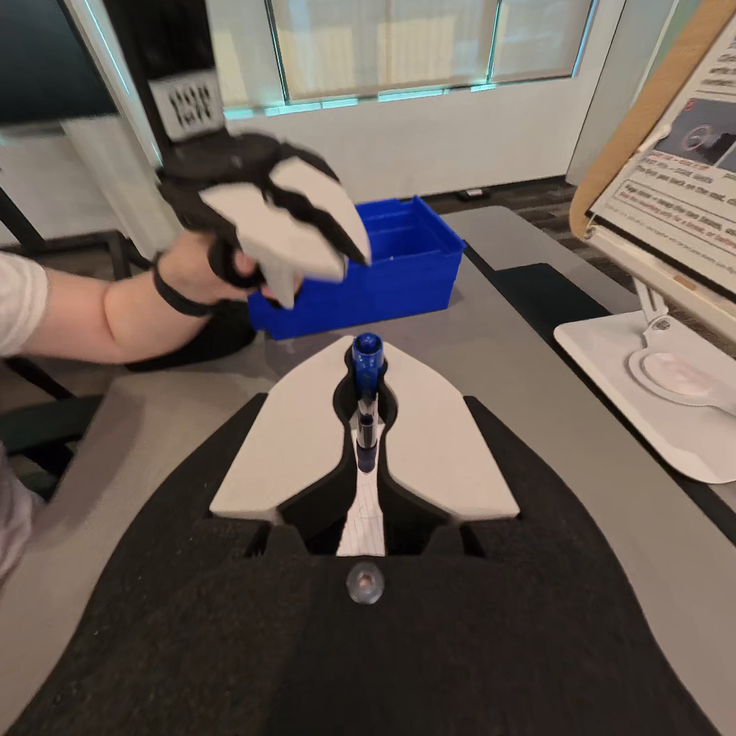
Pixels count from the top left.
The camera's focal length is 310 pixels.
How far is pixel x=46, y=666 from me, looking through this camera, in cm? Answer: About 21.7 cm
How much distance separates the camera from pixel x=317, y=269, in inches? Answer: About 5.9 in
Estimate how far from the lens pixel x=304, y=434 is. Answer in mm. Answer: About 80 mm
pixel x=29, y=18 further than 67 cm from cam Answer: Yes
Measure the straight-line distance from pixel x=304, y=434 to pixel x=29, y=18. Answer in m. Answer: About 1.740 m
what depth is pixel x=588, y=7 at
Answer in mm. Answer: About 2234 mm
